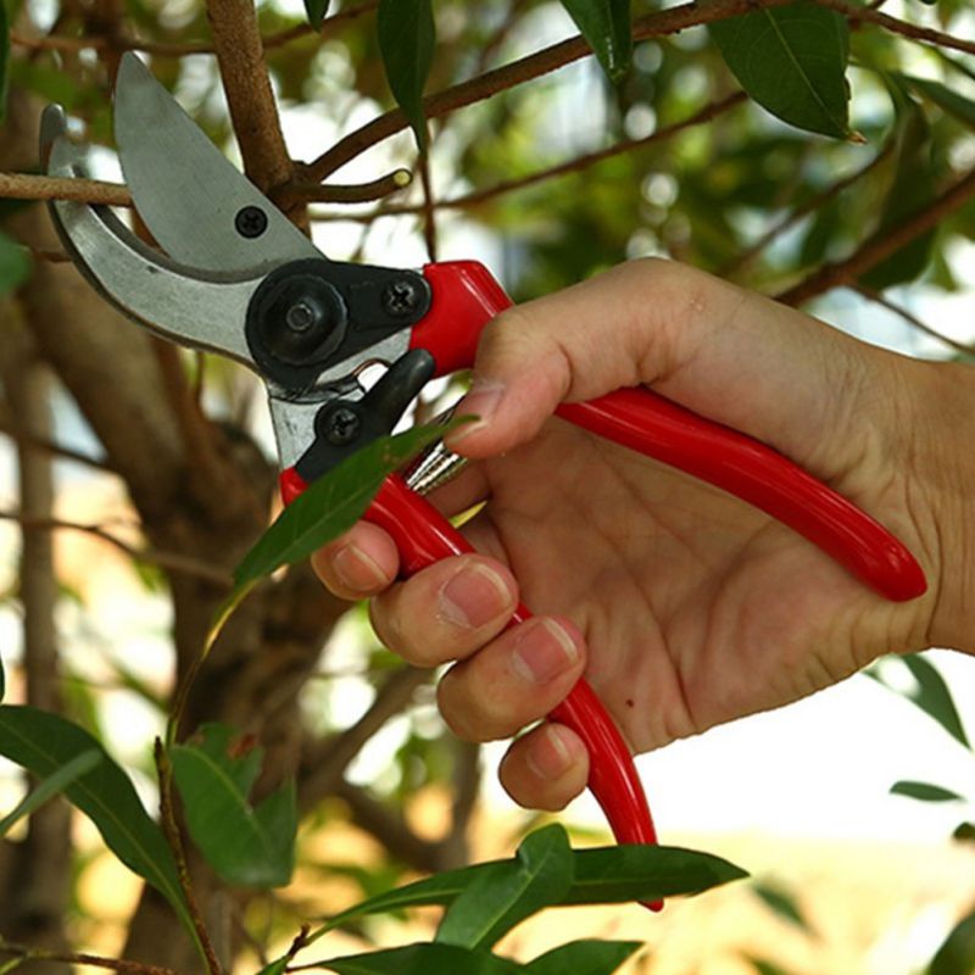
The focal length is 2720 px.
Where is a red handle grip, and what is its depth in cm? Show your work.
Pixel: (681, 440)
Opposite edges: (425, 272), (926, 586)
Span in the image = √((926 - 425)² + (586 - 272)²) = 591 px
Physical span ≈ 12.9 cm
Distance from the camera = focal length · physical span / span in the image = 2720 · 12.9 / 591 = 59.4 cm
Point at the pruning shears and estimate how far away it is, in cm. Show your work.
Pixel: (407, 334)
Opposite edges: (42, 145), (913, 596)
Span in the image = √((913 - 42)² + (596 - 145)²) = 981 px
Physical span ≈ 20.8 cm
Distance from the camera = focal length · physical span / span in the image = 2720 · 20.8 / 981 = 57.7 cm
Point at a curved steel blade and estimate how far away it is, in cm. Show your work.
Pixel: (193, 185)
Opposite edges: (115, 93), (266, 268)
Span in the image = √((266 - 115)² + (268 - 93)²) = 231 px
Physical span ≈ 4.8 cm
Distance from the camera = focal length · physical span / span in the image = 2720 · 4.8 / 231 = 56.5 cm
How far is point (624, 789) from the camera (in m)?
0.589
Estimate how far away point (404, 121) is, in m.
0.525
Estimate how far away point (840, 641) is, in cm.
64.9
